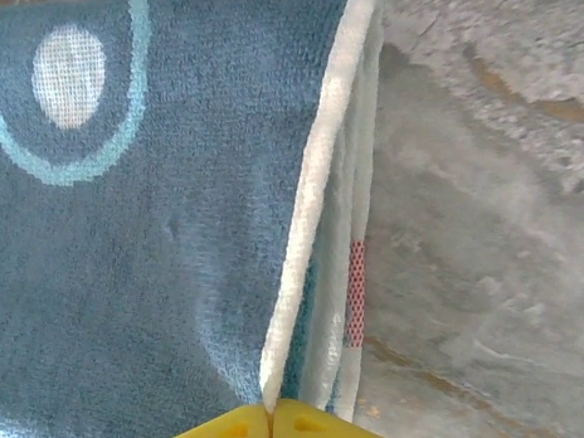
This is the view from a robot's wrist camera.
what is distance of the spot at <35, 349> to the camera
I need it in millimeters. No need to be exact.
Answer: Around 133 mm
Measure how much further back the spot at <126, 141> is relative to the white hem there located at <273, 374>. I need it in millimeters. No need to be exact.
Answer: Around 34 mm
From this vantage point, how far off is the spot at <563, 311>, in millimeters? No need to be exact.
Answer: Around 118 mm
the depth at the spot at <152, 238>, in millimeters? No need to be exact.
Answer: Around 127 mm
